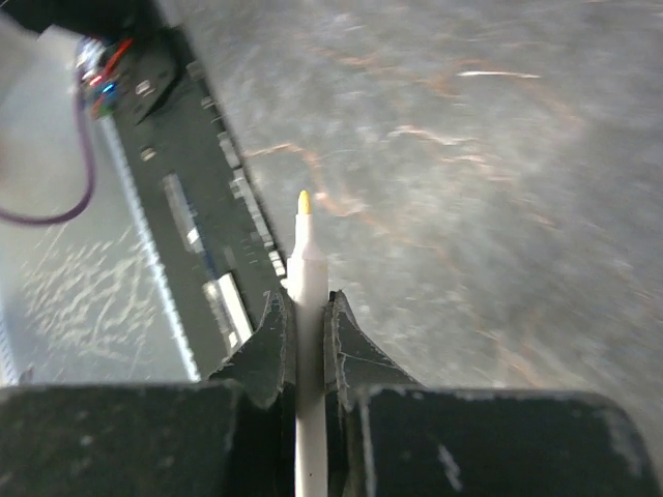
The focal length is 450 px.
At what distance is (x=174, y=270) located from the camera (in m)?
0.355

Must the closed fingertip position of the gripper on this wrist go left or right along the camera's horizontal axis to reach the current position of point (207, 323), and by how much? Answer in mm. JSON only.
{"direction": "left", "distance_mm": 87}

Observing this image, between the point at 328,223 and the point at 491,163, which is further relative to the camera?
the point at 328,223

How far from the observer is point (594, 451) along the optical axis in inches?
1.24

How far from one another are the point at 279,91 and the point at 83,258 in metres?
0.286

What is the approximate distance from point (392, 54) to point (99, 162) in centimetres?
31.0

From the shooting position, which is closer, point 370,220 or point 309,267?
point 309,267

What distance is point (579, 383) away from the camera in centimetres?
19.5

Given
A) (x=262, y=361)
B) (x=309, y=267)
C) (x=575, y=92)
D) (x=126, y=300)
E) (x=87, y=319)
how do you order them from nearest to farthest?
1. (x=262, y=361)
2. (x=309, y=267)
3. (x=575, y=92)
4. (x=126, y=300)
5. (x=87, y=319)

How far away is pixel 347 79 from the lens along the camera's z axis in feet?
0.855

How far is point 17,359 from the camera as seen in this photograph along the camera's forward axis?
54.2 centimetres

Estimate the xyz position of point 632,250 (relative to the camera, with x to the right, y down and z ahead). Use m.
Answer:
(0.122, 0.001, 0.183)

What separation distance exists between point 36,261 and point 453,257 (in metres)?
0.492

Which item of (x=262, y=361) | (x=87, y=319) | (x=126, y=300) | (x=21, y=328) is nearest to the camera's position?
(x=262, y=361)

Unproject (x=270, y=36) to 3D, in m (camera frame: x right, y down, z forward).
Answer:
(-0.040, -0.141, 0.295)

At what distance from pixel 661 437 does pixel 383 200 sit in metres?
0.159

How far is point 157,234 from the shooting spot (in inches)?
14.43

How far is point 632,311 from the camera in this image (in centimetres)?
18.4

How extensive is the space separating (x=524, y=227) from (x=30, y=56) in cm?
57.5

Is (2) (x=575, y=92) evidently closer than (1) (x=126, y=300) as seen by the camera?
Yes

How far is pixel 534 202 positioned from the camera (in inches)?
8.04

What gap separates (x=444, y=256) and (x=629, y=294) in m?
0.079

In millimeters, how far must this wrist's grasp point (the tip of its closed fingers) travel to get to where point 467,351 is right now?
109

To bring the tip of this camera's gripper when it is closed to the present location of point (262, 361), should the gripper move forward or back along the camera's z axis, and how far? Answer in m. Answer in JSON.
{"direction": "back", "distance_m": 0.063}

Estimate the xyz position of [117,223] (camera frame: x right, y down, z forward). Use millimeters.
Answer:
(-196, -23, 403)

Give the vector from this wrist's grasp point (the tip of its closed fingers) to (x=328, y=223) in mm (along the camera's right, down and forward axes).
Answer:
(4, -33, 121)

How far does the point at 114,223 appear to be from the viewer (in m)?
0.406
